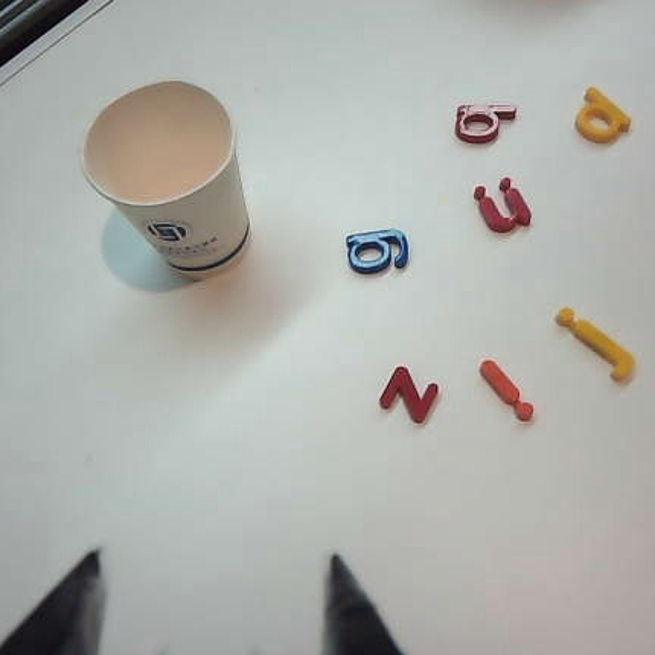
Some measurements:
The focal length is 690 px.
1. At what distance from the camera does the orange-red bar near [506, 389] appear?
The orange-red bar near [506, 389] is at a depth of 0.320 metres.
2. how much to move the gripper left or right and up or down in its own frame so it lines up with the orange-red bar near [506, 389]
To center the orange-red bar near [506, 389] on the tool axis, the gripper moves 0.112 metres right and 0.110 metres down.
